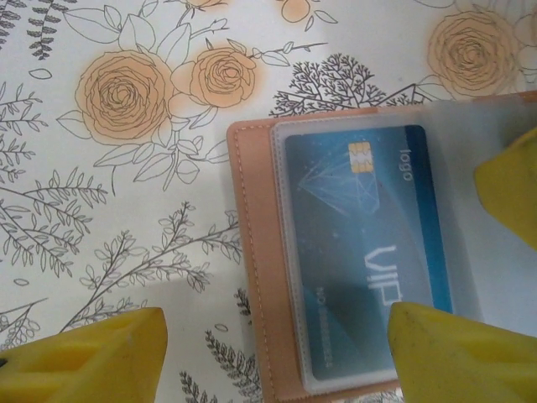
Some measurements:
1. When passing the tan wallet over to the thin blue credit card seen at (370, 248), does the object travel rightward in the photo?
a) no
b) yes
b)
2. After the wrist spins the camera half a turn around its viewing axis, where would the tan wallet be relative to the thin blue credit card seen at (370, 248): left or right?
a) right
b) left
a)
